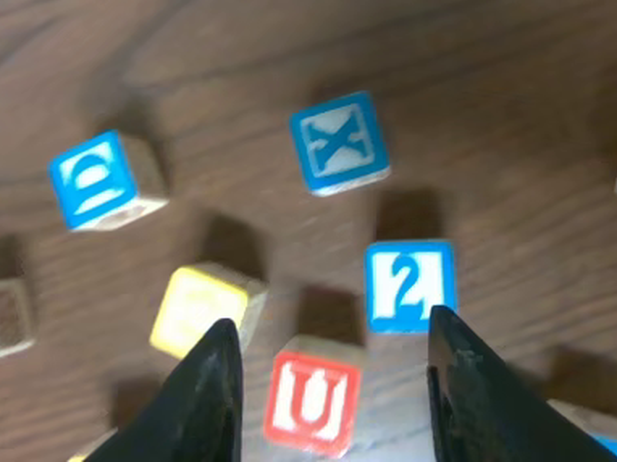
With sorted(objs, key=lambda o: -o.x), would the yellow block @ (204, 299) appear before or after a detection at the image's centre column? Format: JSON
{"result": "after"}
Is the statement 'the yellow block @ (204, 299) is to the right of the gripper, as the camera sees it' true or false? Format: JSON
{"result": "false"}
